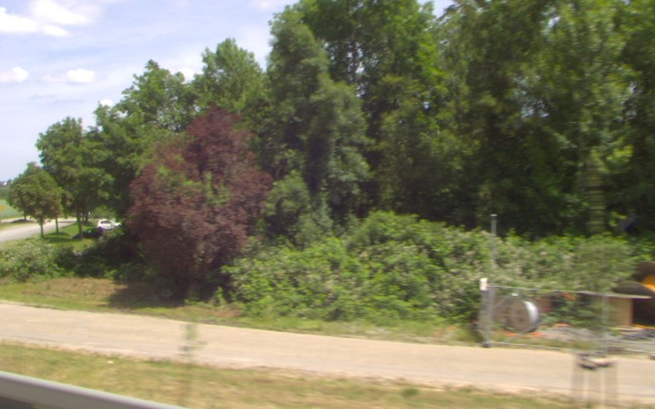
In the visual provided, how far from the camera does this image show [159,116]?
52.1 meters

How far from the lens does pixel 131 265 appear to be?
37.5 metres

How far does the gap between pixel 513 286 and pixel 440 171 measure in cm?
1131

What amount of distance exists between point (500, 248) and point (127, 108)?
2896 centimetres

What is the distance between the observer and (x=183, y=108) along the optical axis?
49266 mm

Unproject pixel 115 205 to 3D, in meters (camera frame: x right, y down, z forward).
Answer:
(-13.12, 0.06, 37.96)

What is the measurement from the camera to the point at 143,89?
4810cm

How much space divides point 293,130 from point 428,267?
33.1ft

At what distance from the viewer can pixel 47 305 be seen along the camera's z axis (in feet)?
93.9

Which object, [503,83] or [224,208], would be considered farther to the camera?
[503,83]

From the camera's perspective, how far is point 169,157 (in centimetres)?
3135

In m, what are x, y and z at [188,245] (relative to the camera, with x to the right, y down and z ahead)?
(-6.28, 1.76, 28.01)

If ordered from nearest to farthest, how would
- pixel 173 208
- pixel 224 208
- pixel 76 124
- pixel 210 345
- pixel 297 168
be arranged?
pixel 210 345 → pixel 173 208 → pixel 224 208 → pixel 297 168 → pixel 76 124

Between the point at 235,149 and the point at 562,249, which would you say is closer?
the point at 562,249

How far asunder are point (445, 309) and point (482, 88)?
12.6 m

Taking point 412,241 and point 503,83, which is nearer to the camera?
point 412,241

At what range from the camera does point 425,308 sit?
2626 cm

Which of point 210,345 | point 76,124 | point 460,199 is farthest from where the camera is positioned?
point 76,124

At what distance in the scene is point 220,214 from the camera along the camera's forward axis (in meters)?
29.2

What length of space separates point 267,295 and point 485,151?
13.6 m

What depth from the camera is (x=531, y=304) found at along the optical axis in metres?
23.3

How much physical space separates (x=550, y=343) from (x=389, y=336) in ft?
17.4

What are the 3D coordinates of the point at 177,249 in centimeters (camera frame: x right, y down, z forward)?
(-678, 193, 2783)
